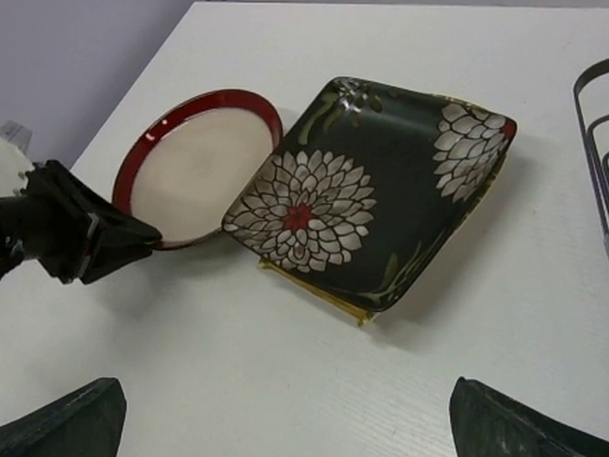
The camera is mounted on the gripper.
Question: Is the gripper more to the left than the yellow plate @ (317, 294) is? True or false?
Answer: True

Question: With 4 inches more along my pointing direction, would I still be short of the yellow plate @ (317, 294)? True or false?
Answer: True

